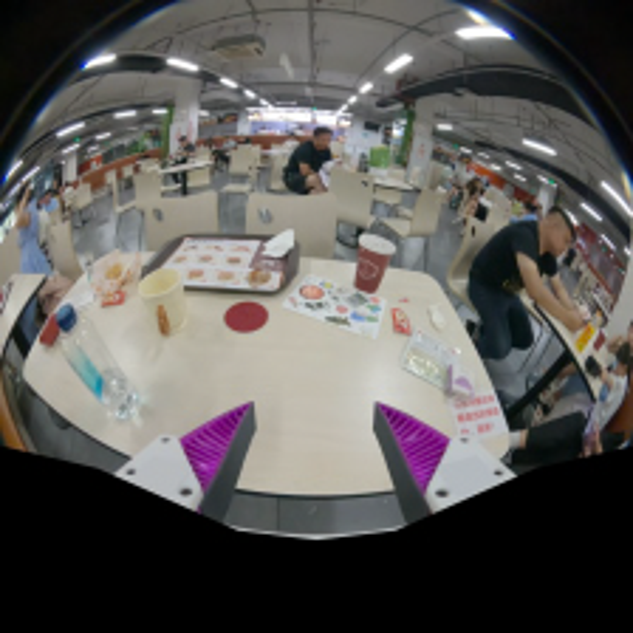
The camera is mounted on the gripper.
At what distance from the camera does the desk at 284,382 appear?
about 39cm
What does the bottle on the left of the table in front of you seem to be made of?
Clear plastic
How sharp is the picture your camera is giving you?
The image is rather soft and low in resolution, so small print is hard to read.
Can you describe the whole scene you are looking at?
You are at a pale table in a large indoor dining area, with your two purple-lined gripper fingers reaching over its near edge. The table holds a lined tray, cups, a bottle, a red disc and assorted papers and wrappers. Beyond it are many light-coloured chairs, more tables and several people.
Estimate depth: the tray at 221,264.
about 61cm
